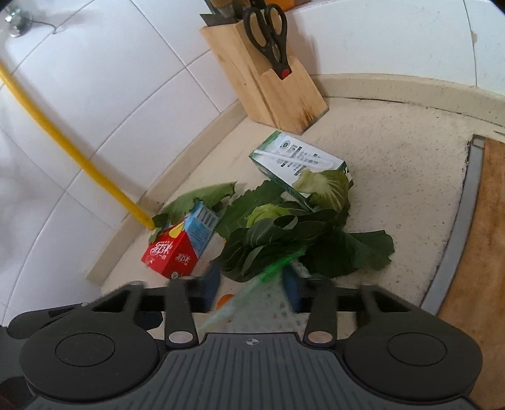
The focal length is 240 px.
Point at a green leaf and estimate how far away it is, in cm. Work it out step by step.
Pixel: (328, 187)
Opposite edges: (316, 205), (325, 170)
Apparent size = √((325 − 316)² + (205 − 170)²) = 36 px
Actual size ≈ 3.3 cm
Depth = focal length × actual size ÷ apparent size = 240 × 3.3 ÷ 36 = 22.0 cm
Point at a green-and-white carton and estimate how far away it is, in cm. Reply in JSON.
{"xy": [283, 155], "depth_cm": 26.7}
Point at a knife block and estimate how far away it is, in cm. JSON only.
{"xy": [290, 104], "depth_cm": 32.0}
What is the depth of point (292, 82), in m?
0.307
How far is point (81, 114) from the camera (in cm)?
30.3
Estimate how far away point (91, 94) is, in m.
0.300
